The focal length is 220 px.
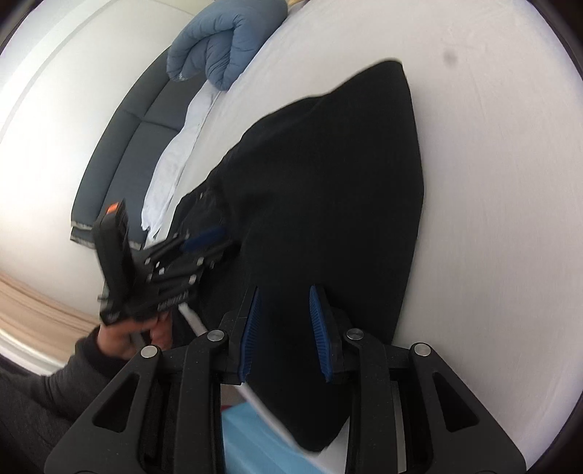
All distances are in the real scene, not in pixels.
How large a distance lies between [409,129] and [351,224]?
6.5 cm

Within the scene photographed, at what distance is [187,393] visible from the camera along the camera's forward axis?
0.05m

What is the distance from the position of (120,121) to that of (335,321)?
201.2 centimetres

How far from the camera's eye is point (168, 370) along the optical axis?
60 mm

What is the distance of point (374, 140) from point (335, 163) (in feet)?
0.10

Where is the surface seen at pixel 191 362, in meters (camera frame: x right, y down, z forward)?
(-0.031, 0.040, 0.059)

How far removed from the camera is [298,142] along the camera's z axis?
16.2 cm

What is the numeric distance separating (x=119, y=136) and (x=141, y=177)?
1.352 ft

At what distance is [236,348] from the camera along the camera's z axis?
0.241 feet

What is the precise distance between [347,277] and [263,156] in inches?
5.11

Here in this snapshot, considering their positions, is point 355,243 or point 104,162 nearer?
point 355,243

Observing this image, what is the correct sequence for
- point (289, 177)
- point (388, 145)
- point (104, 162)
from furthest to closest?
point (104, 162) → point (289, 177) → point (388, 145)

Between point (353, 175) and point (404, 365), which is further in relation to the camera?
point (353, 175)

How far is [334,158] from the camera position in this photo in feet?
0.45

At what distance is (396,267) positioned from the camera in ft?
0.34

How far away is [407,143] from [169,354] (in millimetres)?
151

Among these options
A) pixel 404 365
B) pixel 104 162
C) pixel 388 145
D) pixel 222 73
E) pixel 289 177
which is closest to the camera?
pixel 404 365

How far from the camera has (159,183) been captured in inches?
44.94

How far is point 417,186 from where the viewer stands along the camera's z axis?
0.335ft

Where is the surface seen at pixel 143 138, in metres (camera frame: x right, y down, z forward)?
(-1.164, -0.804, 1.403)

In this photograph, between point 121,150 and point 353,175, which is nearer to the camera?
point 353,175

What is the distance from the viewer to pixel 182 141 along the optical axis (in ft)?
3.84

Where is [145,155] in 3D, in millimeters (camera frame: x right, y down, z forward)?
(-1125, -649, 1430)
